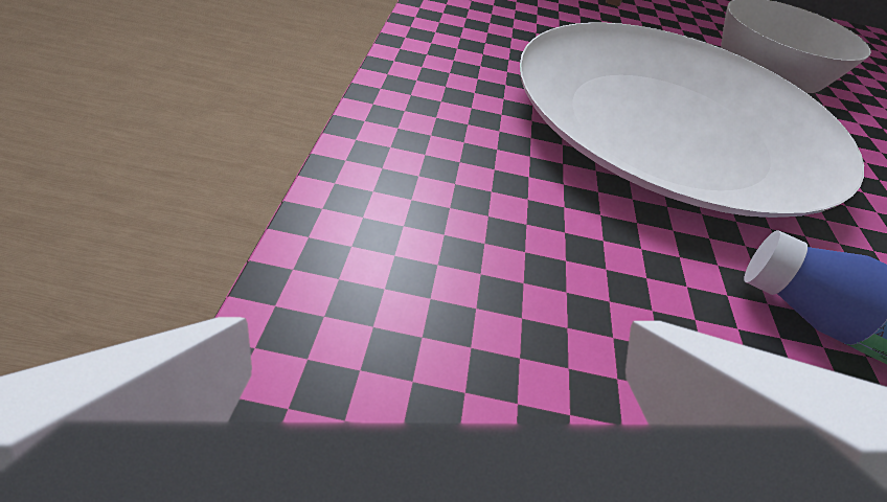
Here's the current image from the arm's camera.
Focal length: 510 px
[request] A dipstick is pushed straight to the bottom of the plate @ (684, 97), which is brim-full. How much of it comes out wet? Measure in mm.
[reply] 23 millimetres
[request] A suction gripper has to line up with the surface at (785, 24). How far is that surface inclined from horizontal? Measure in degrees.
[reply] 70 degrees
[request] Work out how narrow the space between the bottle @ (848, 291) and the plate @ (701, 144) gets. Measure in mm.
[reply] 18 millimetres
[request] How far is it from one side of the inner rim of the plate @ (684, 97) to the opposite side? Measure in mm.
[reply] 237 millimetres
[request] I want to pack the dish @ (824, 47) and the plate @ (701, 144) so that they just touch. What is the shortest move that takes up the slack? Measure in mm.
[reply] 27 millimetres
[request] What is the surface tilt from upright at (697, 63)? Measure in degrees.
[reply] 65 degrees
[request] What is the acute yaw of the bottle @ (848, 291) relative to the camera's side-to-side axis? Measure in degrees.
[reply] 31 degrees
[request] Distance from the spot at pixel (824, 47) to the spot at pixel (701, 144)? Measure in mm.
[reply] 259 millimetres
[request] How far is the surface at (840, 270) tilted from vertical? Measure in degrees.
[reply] 61 degrees
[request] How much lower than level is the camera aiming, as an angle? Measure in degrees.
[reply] 46 degrees
